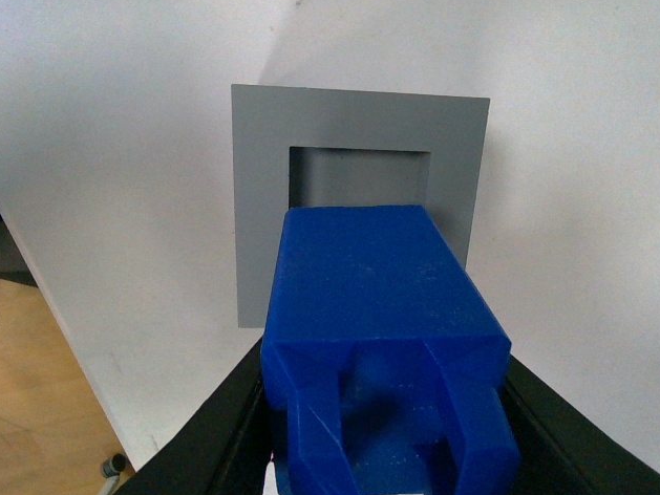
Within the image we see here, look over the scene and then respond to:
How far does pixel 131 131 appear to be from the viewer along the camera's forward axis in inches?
8.25

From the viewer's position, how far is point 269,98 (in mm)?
140

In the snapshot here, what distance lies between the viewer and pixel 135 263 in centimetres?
22.9

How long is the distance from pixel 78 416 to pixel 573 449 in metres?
1.393

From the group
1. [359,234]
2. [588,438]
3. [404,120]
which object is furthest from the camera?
[404,120]

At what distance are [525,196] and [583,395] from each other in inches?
6.02

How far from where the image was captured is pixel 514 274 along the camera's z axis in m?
0.246

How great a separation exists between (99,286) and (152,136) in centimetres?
9.0

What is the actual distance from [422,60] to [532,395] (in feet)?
0.592

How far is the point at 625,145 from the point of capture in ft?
0.753

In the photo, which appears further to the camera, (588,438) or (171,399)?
(171,399)

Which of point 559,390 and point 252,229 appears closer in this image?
point 252,229

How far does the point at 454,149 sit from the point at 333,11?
10.4 cm

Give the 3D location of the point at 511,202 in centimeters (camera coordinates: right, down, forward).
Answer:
(10.1, -2.5, 23.3)

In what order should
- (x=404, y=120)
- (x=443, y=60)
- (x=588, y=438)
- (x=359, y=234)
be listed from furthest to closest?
(x=443, y=60) > (x=404, y=120) > (x=359, y=234) > (x=588, y=438)

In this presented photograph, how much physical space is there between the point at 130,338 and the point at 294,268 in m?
0.191

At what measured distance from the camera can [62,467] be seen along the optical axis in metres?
1.196

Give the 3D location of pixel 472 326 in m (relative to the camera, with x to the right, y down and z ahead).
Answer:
(0.025, 0.014, 0.074)

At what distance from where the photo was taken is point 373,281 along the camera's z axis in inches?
3.44

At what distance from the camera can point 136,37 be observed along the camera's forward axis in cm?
19.8

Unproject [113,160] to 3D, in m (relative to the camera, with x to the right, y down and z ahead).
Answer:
(-0.111, -0.044, 0.213)

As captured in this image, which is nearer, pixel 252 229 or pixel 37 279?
pixel 252 229

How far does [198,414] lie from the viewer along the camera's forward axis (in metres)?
0.069
